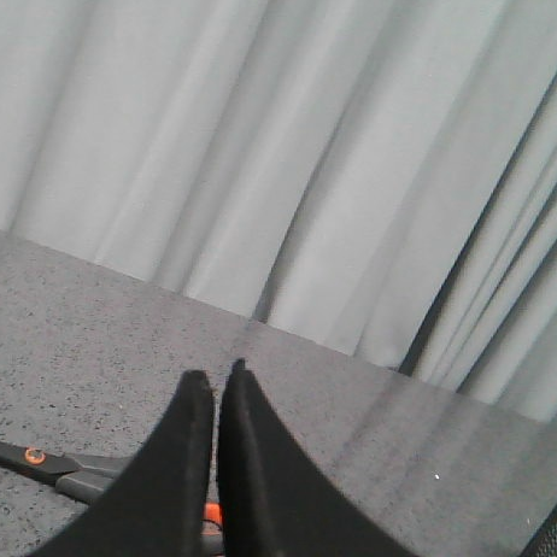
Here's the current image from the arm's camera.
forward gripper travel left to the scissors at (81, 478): 15.3cm.
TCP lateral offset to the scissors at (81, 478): 7.0cm left.
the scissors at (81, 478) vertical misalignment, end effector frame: 15.2cm down.
